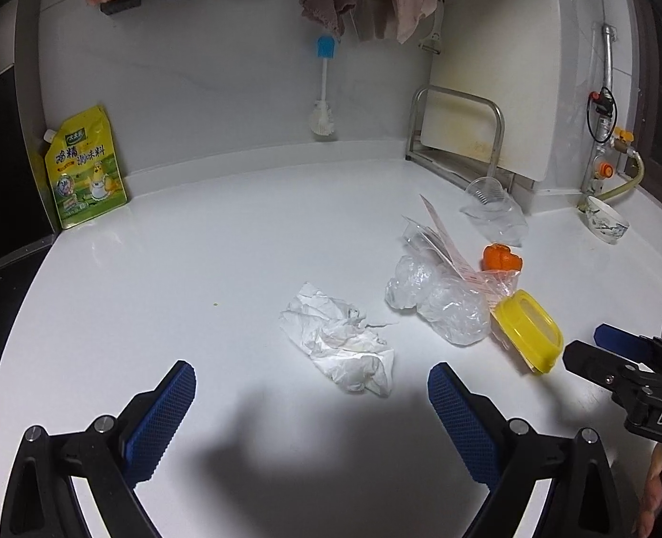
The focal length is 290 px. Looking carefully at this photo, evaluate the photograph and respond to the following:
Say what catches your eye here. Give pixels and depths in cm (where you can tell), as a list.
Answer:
- white counter (169,259): 26.7 cm
- yellow lid ring (527,329)
- dish brush (323,88): 42.8 cm
- yellow seasoning pouch (84,173): 31.2 cm
- crumpled white tissue (340,344): 17.0 cm
- orange peel (502,259): 24.5 cm

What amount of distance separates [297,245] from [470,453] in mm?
252

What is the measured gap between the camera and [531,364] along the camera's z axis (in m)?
0.164

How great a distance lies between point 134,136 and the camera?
34.9 cm

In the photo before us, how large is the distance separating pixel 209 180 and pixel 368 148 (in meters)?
0.307

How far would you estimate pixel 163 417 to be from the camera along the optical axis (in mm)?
74

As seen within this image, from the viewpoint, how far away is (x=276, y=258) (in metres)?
0.276

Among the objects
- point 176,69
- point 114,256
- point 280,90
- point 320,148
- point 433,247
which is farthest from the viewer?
point 320,148

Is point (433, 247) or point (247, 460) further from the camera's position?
point (433, 247)

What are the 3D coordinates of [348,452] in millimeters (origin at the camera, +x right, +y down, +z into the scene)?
(11, 102, 138)

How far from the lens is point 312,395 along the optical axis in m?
0.167

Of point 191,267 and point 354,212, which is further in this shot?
point 354,212

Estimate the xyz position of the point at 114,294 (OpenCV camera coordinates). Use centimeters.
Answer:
(-20.6, 2.2, 22.1)

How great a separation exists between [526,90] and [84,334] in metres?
0.615

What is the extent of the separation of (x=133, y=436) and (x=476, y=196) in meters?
0.406

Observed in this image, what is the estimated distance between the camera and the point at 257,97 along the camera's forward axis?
1.323 feet

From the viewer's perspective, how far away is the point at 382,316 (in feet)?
0.737

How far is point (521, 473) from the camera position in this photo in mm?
46
